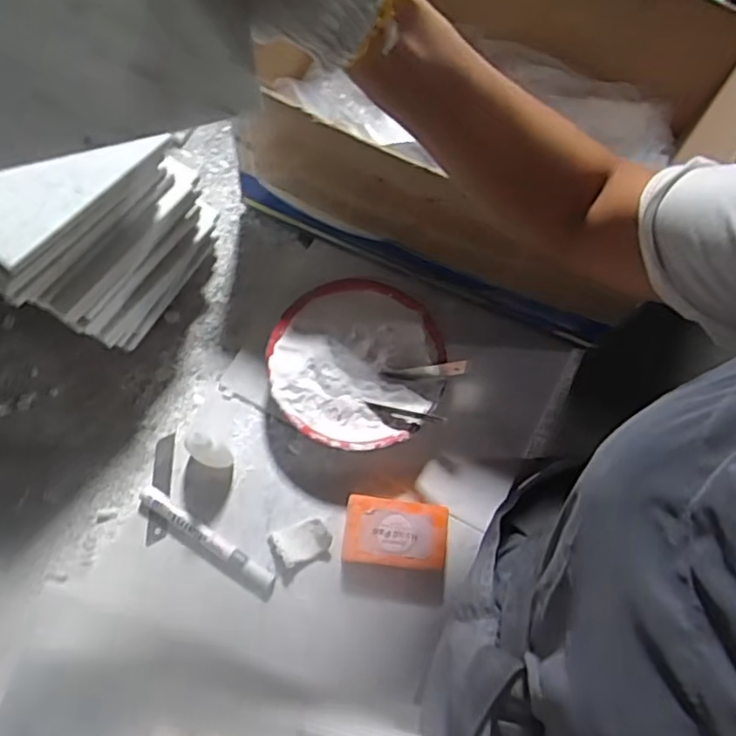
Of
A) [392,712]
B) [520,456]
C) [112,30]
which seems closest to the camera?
[112,30]

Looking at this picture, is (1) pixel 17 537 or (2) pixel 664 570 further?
(1) pixel 17 537

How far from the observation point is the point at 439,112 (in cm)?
36.1

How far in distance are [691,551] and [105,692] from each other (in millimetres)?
419

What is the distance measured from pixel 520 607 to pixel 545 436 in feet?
0.820

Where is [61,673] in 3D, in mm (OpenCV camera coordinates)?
(-224, 224, 465)

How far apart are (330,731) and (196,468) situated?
256 mm

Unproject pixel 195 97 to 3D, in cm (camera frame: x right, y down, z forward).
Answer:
(-8.9, -14.0, 32.8)

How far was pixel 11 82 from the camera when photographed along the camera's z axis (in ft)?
0.904

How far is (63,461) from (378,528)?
1.036ft

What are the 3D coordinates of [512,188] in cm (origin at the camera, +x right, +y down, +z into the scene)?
(9.0, -11.2, 39.6)

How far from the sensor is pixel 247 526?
1.933 ft

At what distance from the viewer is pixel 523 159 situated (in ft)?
1.259

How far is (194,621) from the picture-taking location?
1.840ft

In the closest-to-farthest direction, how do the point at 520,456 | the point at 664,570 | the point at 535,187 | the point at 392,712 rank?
the point at 664,570
the point at 535,187
the point at 392,712
the point at 520,456

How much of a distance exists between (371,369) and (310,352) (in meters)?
0.061

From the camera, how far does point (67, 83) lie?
288 millimetres

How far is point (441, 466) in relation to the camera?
64.2cm

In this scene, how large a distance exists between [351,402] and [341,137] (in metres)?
0.233

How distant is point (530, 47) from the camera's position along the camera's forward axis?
681mm

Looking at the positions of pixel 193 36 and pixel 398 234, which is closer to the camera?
pixel 193 36

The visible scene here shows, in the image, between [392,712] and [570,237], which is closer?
[570,237]

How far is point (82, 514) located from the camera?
59.5cm
